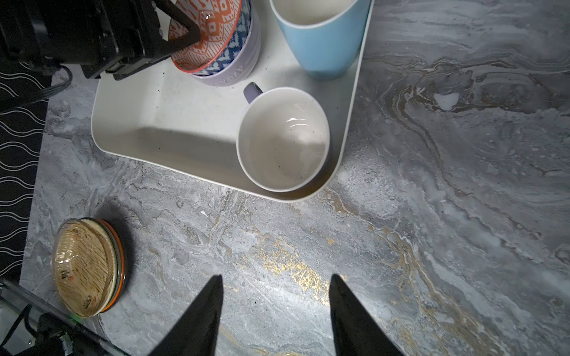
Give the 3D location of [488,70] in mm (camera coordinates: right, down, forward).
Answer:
(212, -95, 198)

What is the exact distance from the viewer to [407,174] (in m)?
0.21

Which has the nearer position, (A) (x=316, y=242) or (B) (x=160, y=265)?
(A) (x=316, y=242)

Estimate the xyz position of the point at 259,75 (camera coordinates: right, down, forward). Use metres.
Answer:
(-0.023, -0.132, 0.289)

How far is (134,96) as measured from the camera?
35.7 cm

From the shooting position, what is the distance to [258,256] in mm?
268

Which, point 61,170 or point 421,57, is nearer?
point 421,57

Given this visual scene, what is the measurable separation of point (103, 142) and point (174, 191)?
4.77 inches

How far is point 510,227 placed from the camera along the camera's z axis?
183 millimetres

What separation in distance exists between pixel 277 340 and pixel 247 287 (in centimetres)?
6.8

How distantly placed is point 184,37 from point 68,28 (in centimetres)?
9.6

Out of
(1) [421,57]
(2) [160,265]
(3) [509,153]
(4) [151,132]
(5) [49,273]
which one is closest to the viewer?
(3) [509,153]

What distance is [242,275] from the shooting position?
274mm

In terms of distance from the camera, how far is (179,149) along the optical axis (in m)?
0.33

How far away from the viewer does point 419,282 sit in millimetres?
203

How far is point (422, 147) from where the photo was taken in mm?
213

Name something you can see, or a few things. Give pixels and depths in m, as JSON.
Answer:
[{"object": "blue-white patterned bowl", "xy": [237, 48], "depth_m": 0.222}, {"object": "plain orange plate", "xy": [122, 268], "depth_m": 0.329}, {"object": "lavender bowl", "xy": [243, 73], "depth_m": 0.255}]

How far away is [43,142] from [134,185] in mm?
357
